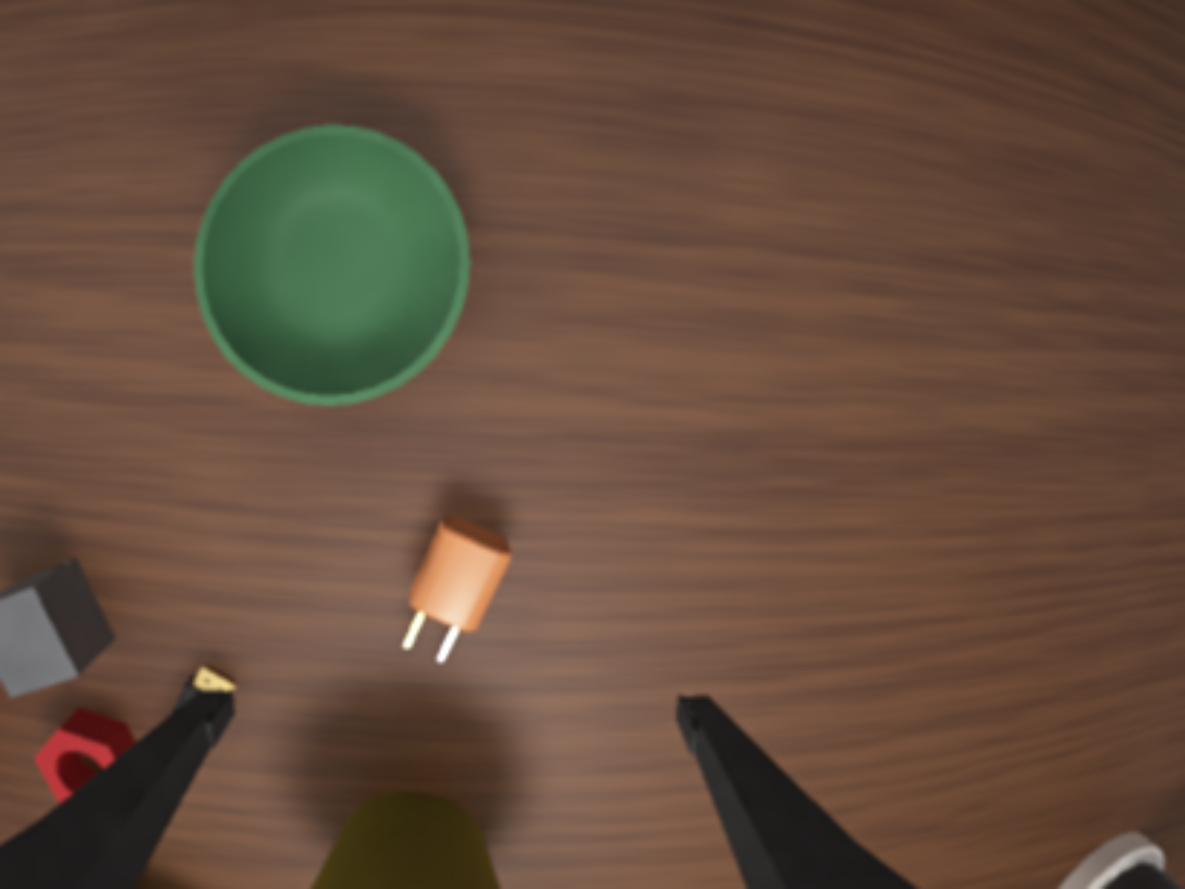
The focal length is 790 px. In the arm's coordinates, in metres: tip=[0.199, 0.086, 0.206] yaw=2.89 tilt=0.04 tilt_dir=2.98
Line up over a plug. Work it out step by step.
Plug: pixel (458, 576)
Spot straight below the gripper: (456, 546)
Offset right in the picture ≈ 0.001 m
Offset up in the picture ≈ -0.010 m
Picture right, in the arm's axes = (cos(yaw), sin(yaw)) = (cos(2.89), sin(2.89)) = (-0.969, 0.249)
Picture up, in the arm's axes = (-sin(yaw), cos(yaw)) = (-0.249, -0.969)
Move = offset right · picture right + offset up · picture up = 0.001 · (-0.969, 0.249) + (-0.010) · (-0.249, -0.969) = (0.002, 0.010) m
Goal = tip + move = (0.199, 0.086) + (0.002, 0.010) = (0.201, 0.096) m
Length of the move = √(0.002² + 0.010²) = 0.010 m
Lined up before the move (within 0.02 m)? 0.010 < 0.02, so yes
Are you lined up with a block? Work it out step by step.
Block: pixel (41, 628)
Spot straight below the gripper: (456, 546)
Offset right in the picture ≈ -0.146 m
Offset up in the picture ≈ -0.030 m
Picture right, in the arm's axes = (cos(yaw), sin(yaw)) = (cos(2.89), sin(2.89)) = (-0.969, 0.249)
Picture up, in the arm's axes = (-sin(yaw), cos(yaw)) = (-0.249, -0.969)
Move = offset right · picture right + offset up · picture up = -0.146 · (-0.969, 0.249) + (-0.030) · (-0.249, -0.969) = (0.149, -0.007) m
Goal = tip + move = (0.199, 0.086) + (0.149, -0.007) = (0.348, 0.079) m
Length of the move = √(0.149² + (-0.007)²) = 0.149 m
Lined up (within 0.02 m)? 0.149 ≥ 0.02, so no
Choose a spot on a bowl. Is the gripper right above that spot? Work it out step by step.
Bowl: pixel (332, 266)
Spot straight below the gripper: (456, 546)
Offset right in the picture ≈ -0.041 m
Offset up in the picture ≈ 0.091 m
Picture right, in the arm's axes = (cos(yaw), sin(yaw)) = (cos(2.89), sin(2.89)) = (-0.969, 0.249)
Picture up, in the arm's axes = (-sin(yaw), cos(yaw)) = (-0.249, -0.969)
Move = offset right · picture right + offset up · picture up = -0.041 · (-0.969, 0.249) + 0.091 · (-0.249, -0.969) = (0.017, -0.098) m
Goal = tip + move = (0.199, 0.086) + (0.017, -0.098) = (0.216, -0.012) m
Length of the move = √(0.017² + (-0.098)²) = 0.099 m
Lined up (within 0.02 m)? 0.099 ≥ 0.02, so no
